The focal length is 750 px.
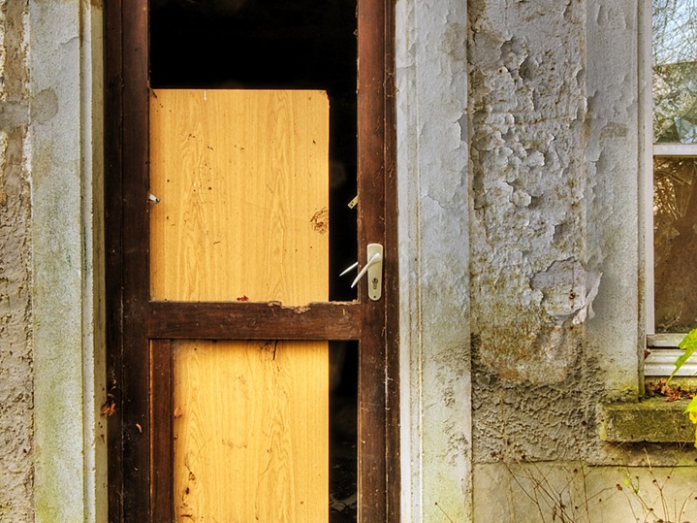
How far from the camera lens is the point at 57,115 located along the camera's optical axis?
2.81 m

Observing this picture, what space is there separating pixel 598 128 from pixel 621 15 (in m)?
0.43

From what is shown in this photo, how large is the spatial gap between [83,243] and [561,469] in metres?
1.98

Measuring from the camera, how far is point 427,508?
2775 mm

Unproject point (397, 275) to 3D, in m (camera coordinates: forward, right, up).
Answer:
(3.00, 0.20, -0.05)

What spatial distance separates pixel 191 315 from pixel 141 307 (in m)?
0.21

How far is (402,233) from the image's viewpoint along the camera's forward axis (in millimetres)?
2885

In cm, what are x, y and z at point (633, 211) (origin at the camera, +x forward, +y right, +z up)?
(277, 106, 19)

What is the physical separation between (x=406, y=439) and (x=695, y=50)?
1.92 meters

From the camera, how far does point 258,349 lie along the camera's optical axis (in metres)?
3.05

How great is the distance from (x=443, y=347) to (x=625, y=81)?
3.92 feet

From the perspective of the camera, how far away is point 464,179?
277 centimetres

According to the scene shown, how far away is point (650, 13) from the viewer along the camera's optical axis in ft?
9.58

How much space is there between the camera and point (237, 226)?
120 inches

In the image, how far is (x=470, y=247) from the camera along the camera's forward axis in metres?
2.78

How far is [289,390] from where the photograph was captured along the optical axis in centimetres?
305

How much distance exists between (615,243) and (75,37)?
2.14 meters

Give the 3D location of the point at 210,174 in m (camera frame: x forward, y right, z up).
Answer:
(3.06, -0.56, 0.35)
